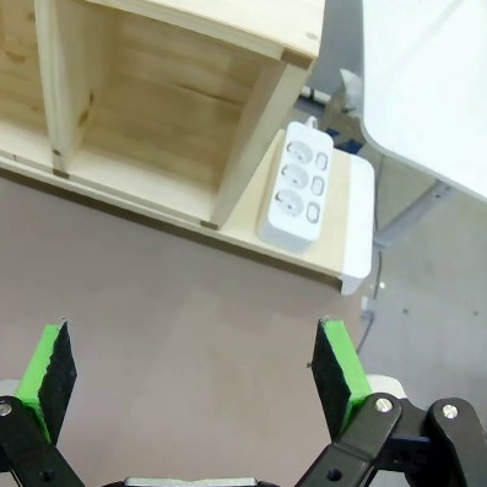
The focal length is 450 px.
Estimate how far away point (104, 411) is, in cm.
46.2
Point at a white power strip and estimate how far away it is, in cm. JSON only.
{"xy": [296, 187], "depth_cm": 54.2}
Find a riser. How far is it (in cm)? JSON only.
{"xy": [356, 261], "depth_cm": 54.9}
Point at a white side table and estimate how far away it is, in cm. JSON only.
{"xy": [452, 66], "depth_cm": 96.7}
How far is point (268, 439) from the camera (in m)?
0.47
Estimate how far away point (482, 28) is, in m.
1.15
